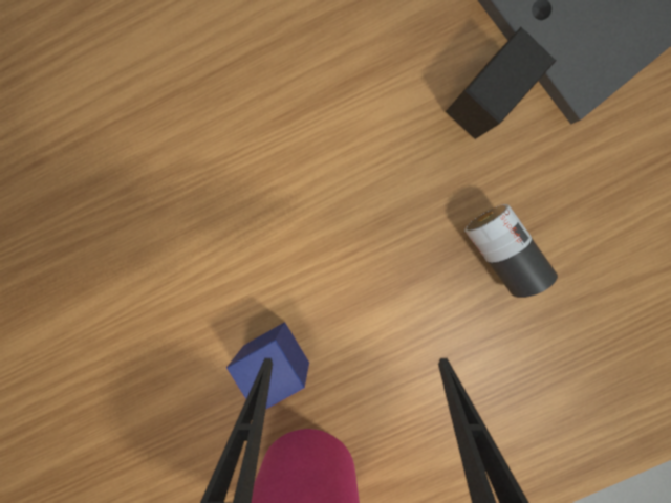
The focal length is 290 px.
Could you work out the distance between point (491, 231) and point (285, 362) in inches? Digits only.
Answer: 7
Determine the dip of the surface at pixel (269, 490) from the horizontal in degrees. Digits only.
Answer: 88
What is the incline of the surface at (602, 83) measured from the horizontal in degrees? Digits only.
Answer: 0
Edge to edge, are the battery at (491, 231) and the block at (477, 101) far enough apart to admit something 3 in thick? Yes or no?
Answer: no
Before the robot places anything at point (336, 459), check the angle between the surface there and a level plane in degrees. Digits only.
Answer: 88
